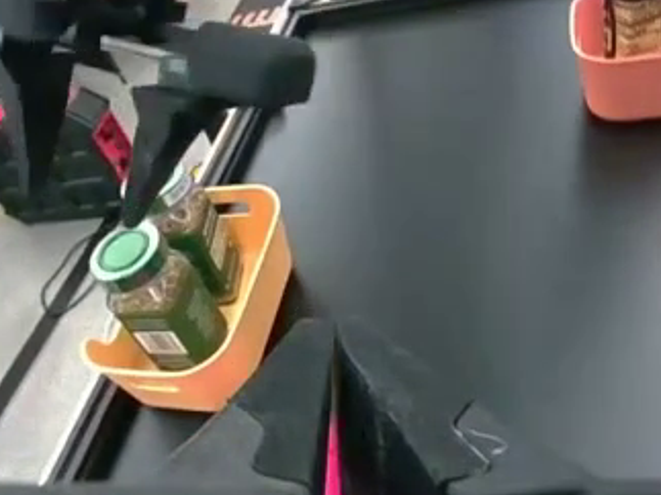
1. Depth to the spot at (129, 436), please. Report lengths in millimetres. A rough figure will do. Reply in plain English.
Along the camera's viewing axis, the spot at (129, 436) is 419 mm out.
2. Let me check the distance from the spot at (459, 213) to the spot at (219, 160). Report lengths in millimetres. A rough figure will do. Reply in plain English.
The actual distance between the spot at (459, 213) and the spot at (219, 160) is close to 224 mm.
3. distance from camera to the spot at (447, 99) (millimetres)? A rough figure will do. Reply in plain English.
The camera is separated from the spot at (447, 99) by 567 mm.
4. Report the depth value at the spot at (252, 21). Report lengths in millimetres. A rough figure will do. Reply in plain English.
From where the picture was taken, the spot at (252, 21) is about 2819 mm away.
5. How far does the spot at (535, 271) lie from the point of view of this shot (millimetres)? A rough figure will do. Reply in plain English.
The spot at (535, 271) has a depth from the camera of 422 mm.
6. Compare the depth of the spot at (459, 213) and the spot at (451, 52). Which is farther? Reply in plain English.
Of the two, the spot at (459, 213) and the spot at (451, 52), the farther is the spot at (451, 52).
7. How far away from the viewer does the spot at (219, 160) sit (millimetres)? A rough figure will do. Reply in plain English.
The spot at (219, 160) lies at roughly 582 mm from the camera.
